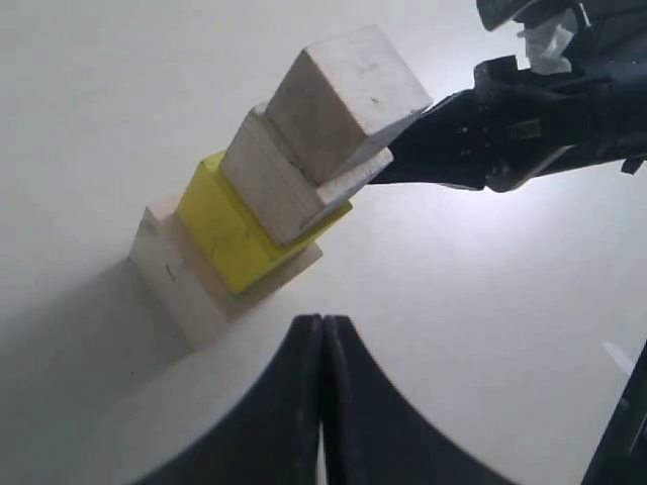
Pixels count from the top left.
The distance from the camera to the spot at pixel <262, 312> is 36.6 cm.
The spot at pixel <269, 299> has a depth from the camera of 37.3 cm.
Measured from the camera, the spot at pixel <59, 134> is 35.4 cm away.
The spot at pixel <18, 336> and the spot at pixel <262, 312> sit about 15.2 cm from each other.
